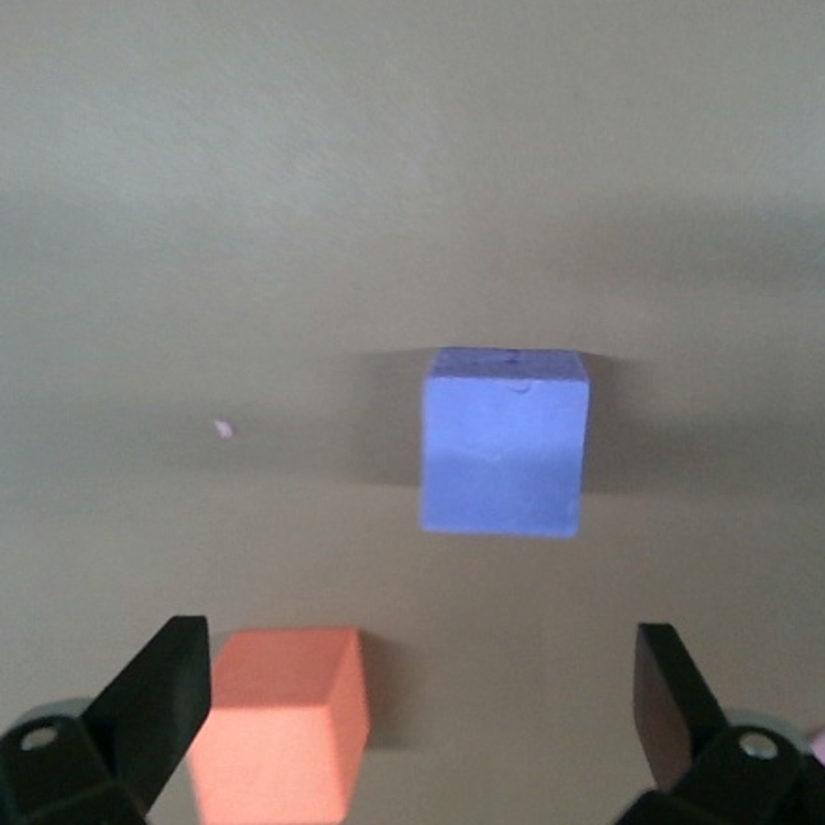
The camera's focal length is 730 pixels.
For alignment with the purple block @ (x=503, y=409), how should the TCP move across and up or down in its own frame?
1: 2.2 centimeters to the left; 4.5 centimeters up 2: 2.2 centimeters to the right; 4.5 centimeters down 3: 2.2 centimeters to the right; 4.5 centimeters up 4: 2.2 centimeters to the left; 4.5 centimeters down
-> 3
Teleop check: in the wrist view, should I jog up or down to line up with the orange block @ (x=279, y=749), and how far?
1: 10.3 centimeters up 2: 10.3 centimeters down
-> 2
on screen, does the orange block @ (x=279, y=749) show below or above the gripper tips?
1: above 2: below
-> 2
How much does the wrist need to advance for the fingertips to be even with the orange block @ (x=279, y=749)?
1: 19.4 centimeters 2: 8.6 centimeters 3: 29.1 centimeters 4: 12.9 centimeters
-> 4
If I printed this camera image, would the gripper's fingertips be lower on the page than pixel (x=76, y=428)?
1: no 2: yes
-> 2
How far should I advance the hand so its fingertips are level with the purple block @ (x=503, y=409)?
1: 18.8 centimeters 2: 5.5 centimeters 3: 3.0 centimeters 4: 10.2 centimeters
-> 4
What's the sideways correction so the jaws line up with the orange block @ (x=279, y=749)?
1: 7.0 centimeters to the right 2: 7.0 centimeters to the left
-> 2
